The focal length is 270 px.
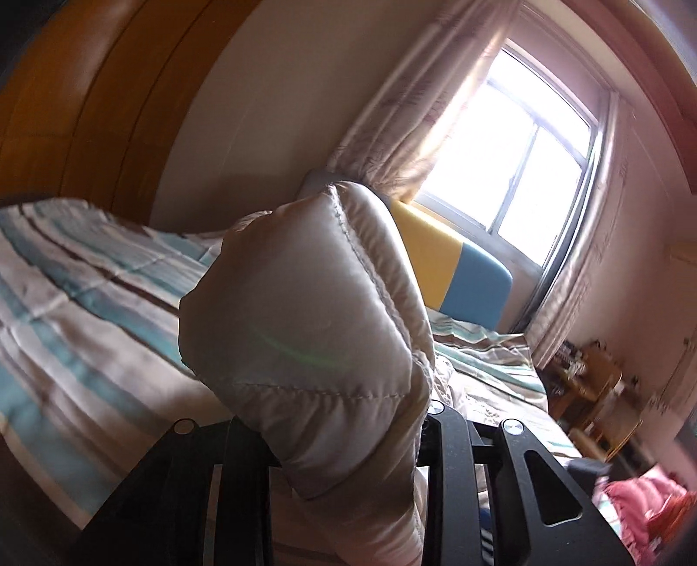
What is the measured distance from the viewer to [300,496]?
66mm

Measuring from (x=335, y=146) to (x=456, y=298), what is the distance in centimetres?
91.3

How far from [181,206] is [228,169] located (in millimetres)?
369

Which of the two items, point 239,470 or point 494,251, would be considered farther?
point 494,251

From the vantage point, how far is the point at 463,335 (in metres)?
1.051

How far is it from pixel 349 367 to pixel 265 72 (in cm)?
165.2

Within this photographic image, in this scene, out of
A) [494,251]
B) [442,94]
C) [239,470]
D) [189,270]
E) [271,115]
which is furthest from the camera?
[494,251]

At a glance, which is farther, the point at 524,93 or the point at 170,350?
the point at 524,93

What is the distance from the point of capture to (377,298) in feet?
0.234

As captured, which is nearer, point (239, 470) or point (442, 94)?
point (239, 470)

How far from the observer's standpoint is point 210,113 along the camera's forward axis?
117.0 centimetres

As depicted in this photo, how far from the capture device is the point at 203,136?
121.0cm

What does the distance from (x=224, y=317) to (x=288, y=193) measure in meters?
1.331

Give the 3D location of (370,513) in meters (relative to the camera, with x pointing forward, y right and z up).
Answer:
(0.064, 0.007, -0.075)

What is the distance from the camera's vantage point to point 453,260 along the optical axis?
110.5 cm

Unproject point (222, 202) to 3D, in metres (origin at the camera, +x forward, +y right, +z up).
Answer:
(1.308, -0.683, 0.443)

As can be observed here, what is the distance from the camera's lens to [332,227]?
72mm

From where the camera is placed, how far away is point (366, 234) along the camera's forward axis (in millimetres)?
75

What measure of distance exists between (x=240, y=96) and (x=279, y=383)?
1.627m

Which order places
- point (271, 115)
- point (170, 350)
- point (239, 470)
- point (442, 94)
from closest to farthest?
point (239, 470) → point (170, 350) → point (442, 94) → point (271, 115)

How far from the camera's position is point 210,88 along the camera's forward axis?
1121 mm

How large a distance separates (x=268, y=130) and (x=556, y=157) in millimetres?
1759

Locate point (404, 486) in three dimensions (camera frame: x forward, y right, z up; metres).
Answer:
(0.068, 0.018, -0.065)
